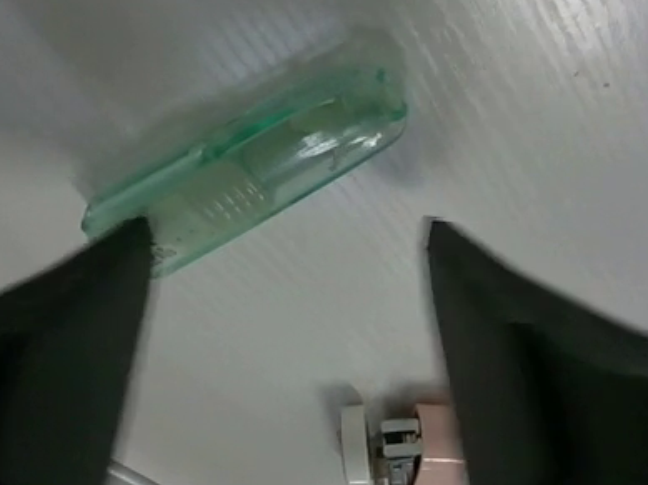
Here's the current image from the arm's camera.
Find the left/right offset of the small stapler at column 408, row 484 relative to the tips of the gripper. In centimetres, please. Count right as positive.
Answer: +3.9
